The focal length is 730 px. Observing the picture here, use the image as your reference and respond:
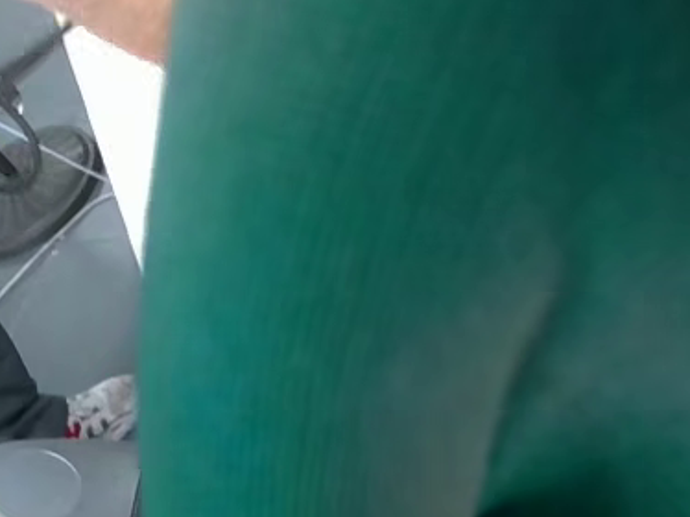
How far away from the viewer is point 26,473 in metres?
0.38

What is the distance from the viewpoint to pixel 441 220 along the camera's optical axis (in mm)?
53

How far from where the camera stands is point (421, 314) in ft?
0.17

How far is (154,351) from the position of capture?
53mm

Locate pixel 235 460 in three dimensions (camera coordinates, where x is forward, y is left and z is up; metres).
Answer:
(0.051, 0.008, -0.014)

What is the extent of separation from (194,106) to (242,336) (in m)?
0.02

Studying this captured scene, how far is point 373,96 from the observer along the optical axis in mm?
49

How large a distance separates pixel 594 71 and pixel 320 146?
2.1cm

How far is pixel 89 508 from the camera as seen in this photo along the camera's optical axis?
38.1 centimetres

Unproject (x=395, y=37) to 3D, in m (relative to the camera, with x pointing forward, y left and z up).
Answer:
(0.049, -0.003, 0.015)

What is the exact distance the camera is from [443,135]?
0.168ft

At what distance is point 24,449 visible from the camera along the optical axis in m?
0.39

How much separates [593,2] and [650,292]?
0.02 meters

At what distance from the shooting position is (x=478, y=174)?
0.05 metres

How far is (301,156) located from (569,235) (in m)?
0.02

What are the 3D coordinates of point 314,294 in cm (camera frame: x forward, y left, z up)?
(5.0, 0.2, -0.2)
